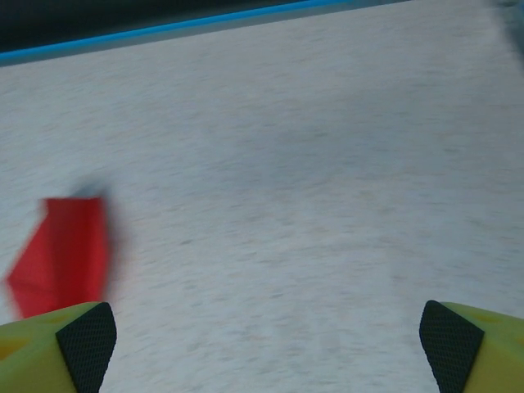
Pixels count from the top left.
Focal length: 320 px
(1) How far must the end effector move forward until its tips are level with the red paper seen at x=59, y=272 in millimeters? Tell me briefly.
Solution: Roughly 163 mm ahead of the tips.
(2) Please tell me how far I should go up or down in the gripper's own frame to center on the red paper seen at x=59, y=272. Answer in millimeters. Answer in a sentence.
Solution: Shift 116 mm down.
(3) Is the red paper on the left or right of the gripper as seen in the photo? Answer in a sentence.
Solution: The answer is left.
